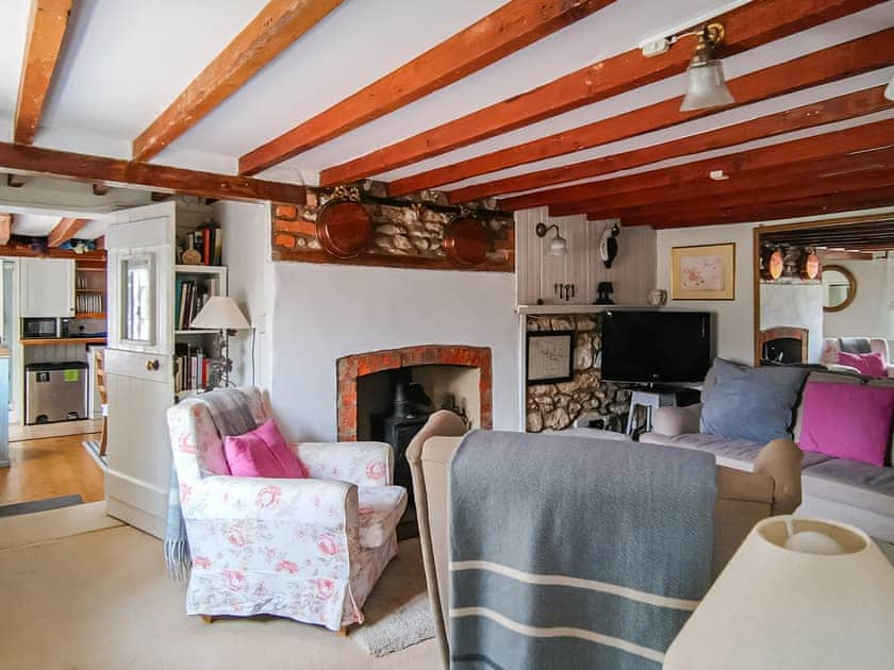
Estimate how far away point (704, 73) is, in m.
1.717
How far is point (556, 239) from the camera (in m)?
4.590
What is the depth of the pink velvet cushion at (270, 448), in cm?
292.0
